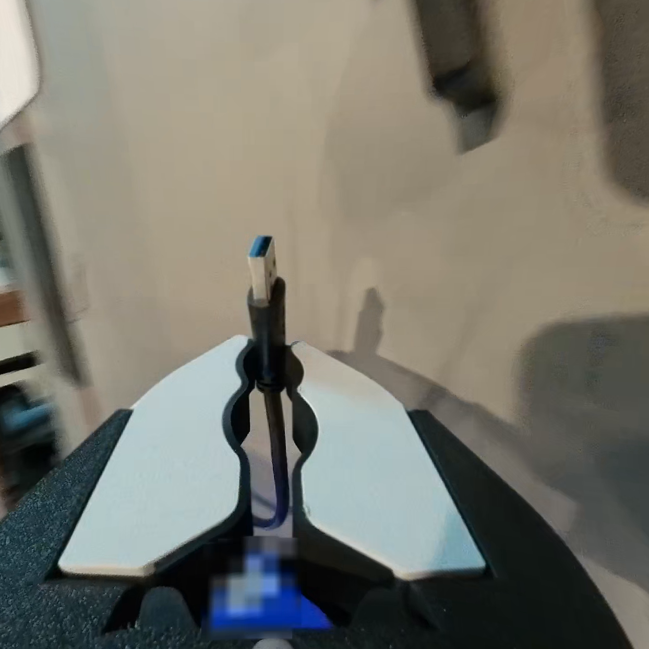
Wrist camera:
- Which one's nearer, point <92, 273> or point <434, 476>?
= point <434, 476>
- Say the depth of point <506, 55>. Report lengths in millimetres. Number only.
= 132
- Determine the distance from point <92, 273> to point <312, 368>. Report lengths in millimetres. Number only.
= 323
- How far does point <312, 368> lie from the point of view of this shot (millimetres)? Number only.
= 109
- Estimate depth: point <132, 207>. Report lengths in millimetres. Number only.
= 283
